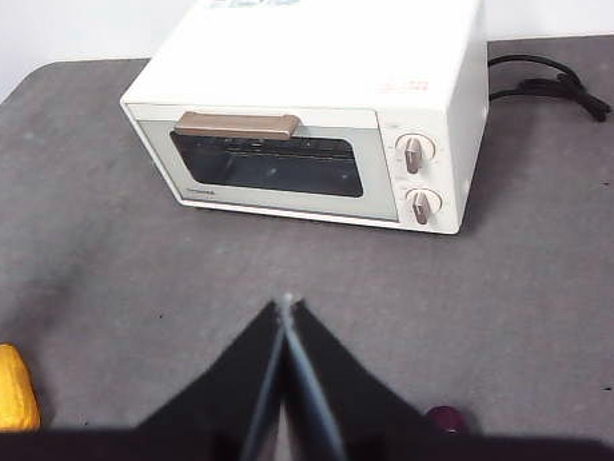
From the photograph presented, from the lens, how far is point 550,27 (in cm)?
85.0

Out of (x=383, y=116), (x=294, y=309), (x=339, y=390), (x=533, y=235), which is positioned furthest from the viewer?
(x=533, y=235)

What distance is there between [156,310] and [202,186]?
0.160m

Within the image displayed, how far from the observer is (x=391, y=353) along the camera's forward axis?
608mm

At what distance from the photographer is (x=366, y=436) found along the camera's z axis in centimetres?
7.4

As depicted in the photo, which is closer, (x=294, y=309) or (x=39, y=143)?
(x=294, y=309)

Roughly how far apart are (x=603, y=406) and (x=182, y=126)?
47.3 cm

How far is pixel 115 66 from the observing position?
3.650 ft

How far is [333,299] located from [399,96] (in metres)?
0.240

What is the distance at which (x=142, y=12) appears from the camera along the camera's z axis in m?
1.017

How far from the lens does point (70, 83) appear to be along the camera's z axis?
3.646ft

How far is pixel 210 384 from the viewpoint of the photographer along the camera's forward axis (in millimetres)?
92

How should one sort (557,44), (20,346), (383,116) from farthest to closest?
(557,44) → (20,346) → (383,116)

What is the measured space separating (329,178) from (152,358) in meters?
0.279

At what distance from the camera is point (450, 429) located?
507 mm

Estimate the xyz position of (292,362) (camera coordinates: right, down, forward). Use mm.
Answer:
(-3, 24, 111)

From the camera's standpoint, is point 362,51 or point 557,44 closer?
point 362,51

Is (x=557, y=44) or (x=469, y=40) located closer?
(x=469, y=40)

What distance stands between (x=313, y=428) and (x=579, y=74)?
823 millimetres

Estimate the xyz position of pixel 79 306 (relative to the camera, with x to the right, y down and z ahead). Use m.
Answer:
(-0.281, 0.094, 0.744)

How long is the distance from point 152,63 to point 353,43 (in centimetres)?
24.0

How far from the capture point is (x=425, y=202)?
61.4 centimetres

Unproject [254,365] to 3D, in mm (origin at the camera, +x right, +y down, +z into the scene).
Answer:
(-9, 22, 98)
